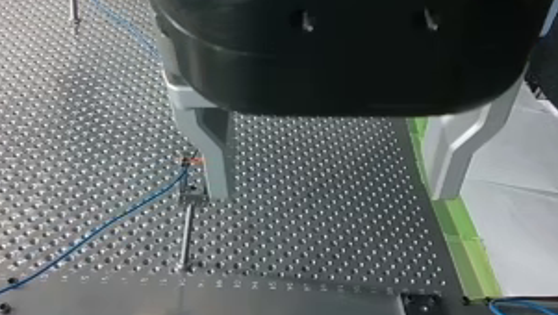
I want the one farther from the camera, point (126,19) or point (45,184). Point (126,19).
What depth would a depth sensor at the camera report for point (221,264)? About 63.8 cm.
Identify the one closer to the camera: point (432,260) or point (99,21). Point (432,260).
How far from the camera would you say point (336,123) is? About 87.1 cm.
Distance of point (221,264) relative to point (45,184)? About 23.4 cm.
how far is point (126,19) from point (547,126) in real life About 75.3 cm.
